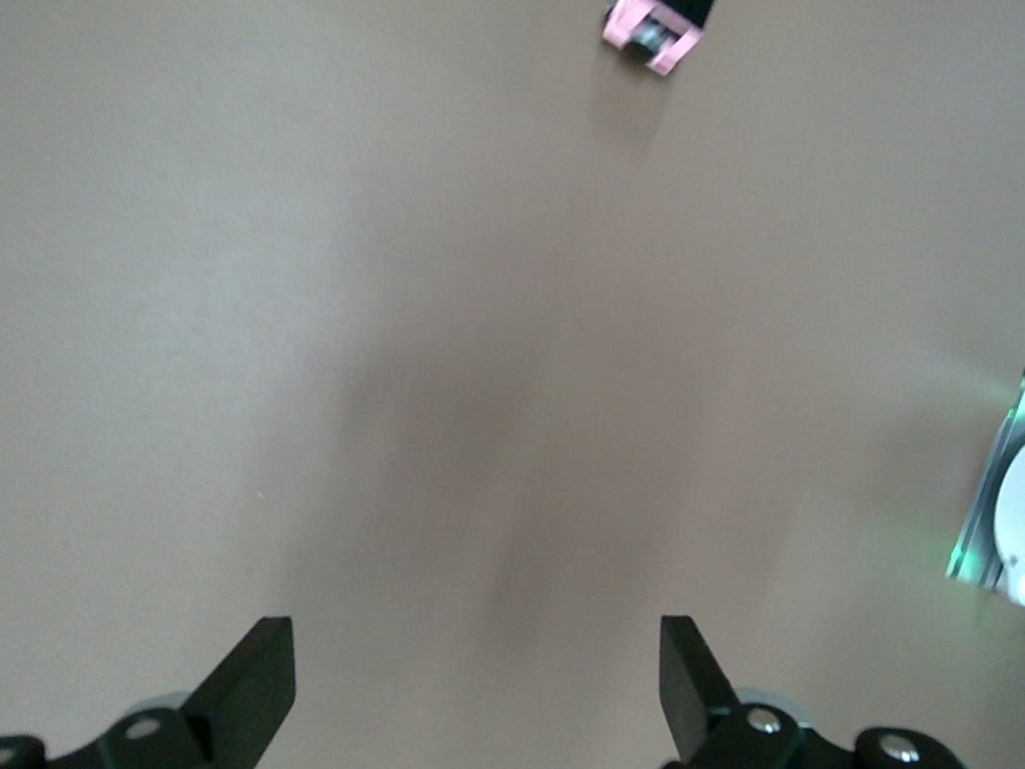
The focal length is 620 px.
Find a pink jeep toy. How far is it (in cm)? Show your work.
Location: (652, 31)
Edges: (604, 37), (700, 37)
Size in the image = 700 - 604 = 96 px
Actual size ≈ 5.9 cm
Distance from the camera = focal length × actual size / size in the image = 620 × 5.9 / 96 = 38.1 cm
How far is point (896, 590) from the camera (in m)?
0.508
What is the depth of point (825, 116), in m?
0.442
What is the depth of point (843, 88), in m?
0.444
